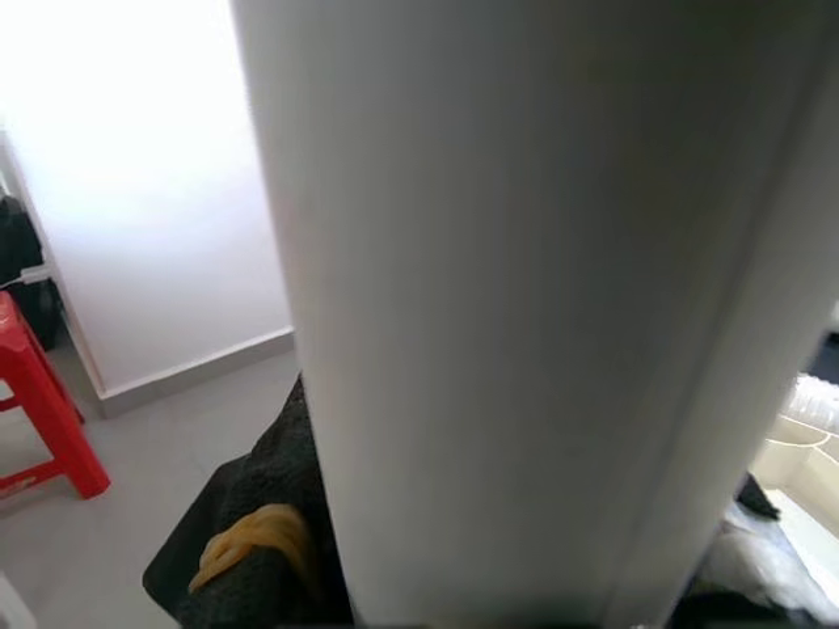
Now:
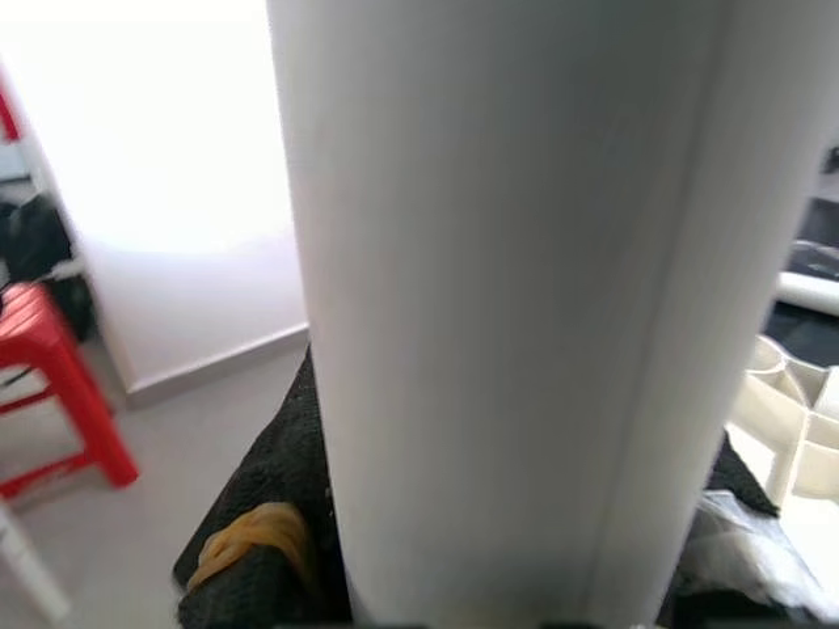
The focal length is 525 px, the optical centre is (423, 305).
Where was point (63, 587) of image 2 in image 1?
[28, 601]
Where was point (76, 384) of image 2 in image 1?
[46, 391]
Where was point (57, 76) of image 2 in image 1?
[30, 79]
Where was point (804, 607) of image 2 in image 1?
on the gripper
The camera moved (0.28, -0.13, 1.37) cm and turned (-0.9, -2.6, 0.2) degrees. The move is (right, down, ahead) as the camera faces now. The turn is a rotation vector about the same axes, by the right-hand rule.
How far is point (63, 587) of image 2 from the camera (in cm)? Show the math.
In image 1: (28, 601)
Lens distortion: small
Without the rotation = (28, 601) rotated by (0.9, 2.6, -0.2) degrees = (68, 582)
Shift in x = 68 - 63 = 5 px, too small to triangulate
Depth ~ 90.5 cm
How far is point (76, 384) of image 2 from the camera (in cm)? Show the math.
In image 1: (46, 391)
Lens distortion: small
Without the rotation = (46, 391) rotated by (0.9, 2.6, -0.2) degrees = (82, 381)
Shift in x = 82 - 76 = 6 px, too small to triangulate
Depth ~ 95.4 cm
